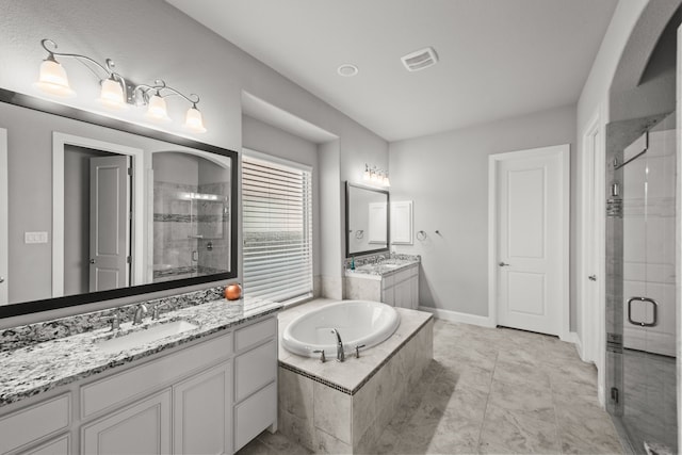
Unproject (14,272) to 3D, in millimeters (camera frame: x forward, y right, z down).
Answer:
(1258, -1395, 191)

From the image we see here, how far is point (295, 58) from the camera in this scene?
92.3 inches

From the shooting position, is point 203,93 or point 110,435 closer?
point 110,435

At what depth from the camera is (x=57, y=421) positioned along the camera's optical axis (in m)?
1.03

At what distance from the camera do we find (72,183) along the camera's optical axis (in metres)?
1.42

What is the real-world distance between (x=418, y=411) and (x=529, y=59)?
9.48ft

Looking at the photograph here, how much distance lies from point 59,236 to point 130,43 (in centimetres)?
110

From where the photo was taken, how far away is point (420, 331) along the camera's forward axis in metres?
2.58

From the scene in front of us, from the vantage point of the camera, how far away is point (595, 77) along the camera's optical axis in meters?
2.39

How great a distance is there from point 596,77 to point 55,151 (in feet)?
11.8

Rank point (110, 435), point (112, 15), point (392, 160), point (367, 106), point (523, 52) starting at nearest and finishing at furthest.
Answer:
1. point (110, 435)
2. point (112, 15)
3. point (523, 52)
4. point (367, 106)
5. point (392, 160)

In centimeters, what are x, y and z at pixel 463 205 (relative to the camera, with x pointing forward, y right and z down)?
(399, 165, -30)

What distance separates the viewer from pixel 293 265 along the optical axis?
330 cm

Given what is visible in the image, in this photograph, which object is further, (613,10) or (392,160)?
(392,160)

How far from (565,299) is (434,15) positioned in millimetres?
3288

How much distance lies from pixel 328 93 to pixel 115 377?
9.03ft

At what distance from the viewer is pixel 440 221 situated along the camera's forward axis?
4.17 metres

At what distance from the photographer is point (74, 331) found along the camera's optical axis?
4.61 feet

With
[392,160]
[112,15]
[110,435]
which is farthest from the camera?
[392,160]

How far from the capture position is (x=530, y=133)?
3.54 m

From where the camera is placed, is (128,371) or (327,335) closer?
(128,371)

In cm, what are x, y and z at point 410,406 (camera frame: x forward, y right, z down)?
(219, 52, 133)

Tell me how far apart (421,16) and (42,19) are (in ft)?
6.59
